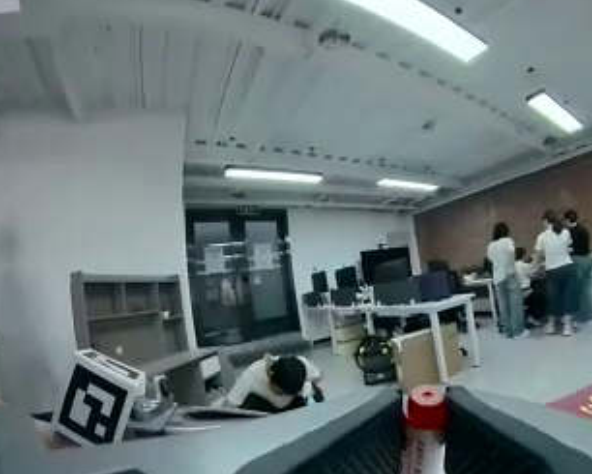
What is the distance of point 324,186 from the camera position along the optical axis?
5.015m

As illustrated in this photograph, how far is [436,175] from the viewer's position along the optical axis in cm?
477.7

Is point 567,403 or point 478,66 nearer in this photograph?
point 567,403

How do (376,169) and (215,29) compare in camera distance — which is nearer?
(215,29)

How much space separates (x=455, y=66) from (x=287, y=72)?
4.988 feet

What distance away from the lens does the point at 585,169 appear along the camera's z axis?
109.82 inches

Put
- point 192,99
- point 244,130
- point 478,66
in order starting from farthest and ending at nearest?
point 244,130
point 192,99
point 478,66

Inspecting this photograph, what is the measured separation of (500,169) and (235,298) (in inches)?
207.37

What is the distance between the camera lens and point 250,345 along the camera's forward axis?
17.084 feet

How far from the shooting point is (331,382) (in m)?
3.084

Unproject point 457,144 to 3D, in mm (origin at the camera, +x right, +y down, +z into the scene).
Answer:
(2224, -1403, 3665)

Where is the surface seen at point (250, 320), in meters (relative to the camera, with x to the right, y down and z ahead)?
(-0.849, 1.458, 5.409)

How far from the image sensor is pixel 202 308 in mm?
5233

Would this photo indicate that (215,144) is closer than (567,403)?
No

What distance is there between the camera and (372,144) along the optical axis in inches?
149.50

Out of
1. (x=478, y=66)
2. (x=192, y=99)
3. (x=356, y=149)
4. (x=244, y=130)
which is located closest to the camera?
(x=478, y=66)

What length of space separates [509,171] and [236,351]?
5677mm

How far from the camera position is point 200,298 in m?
5.259

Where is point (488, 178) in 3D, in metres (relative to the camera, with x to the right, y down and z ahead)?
(3.360, -1.119, 4.414)

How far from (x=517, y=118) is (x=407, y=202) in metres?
2.815

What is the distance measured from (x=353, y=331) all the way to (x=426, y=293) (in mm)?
2154

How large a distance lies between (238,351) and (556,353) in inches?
186.39

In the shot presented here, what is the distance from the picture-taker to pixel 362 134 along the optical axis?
11.645 ft
